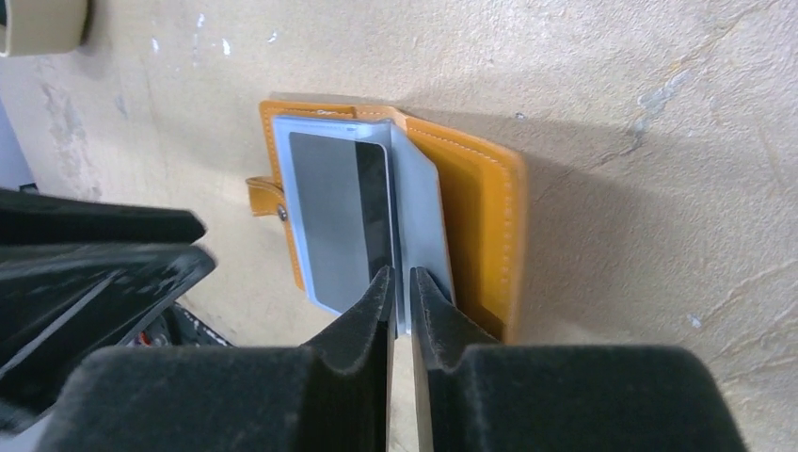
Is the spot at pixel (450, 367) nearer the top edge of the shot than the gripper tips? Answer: no
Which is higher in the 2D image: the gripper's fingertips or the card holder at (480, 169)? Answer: the card holder at (480, 169)
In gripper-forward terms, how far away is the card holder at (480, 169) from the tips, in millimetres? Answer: 6
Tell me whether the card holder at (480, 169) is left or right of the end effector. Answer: right
